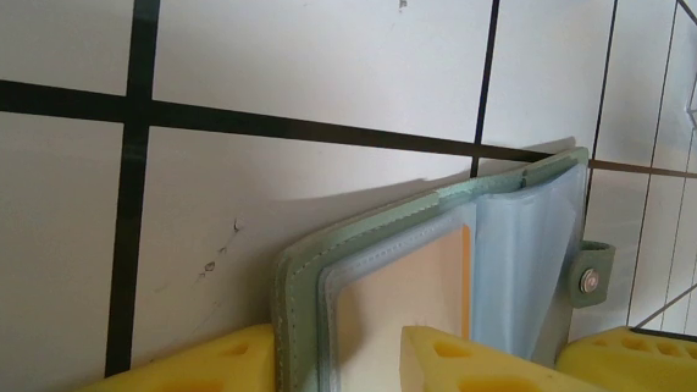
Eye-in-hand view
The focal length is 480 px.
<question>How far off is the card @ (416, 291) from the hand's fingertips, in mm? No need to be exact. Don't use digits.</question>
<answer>Twenty-eight millimetres</answer>
